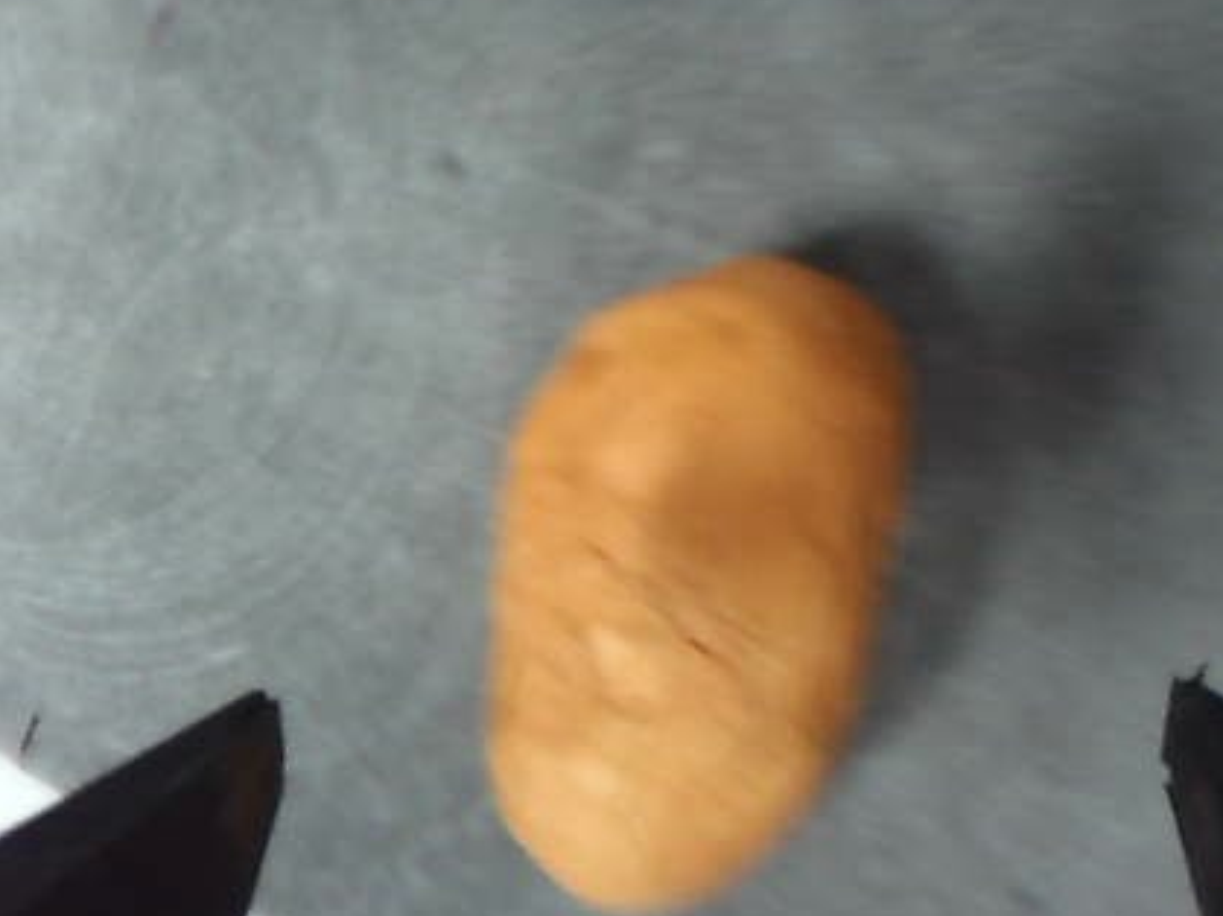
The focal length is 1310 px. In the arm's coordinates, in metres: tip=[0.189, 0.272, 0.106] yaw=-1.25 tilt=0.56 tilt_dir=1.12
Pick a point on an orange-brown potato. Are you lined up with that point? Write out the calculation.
Orange-brown potato: pixel (690, 573)
Going straight down, the gripper lands at: (875, 653)
Offset right in the image: about -0.021 m
Offset up in the image: about 0.011 m
Image right, in the arm's axes = (cos(yaw), sin(yaw)) = (cos(-1.25), sin(-1.25)) = (0.315, -0.949)
Image up, in the arm's axes = (-sin(yaw), cos(yaw)) = (0.949, 0.315)
Move = offset right * image right + offset up * image up = -0.021 * (0.315, -0.949) + 0.011 * (0.949, 0.315) = (0.004, 0.023) m
New position = tip + move = (0.189, 0.272) + (0.004, 0.023) = (0.193, 0.295) m
Length of the move = sqrt(0.004^2 + 0.023^2) = 0.023 m
Lined up (within 0.02 m)? 0.023 >= 0.02, so no
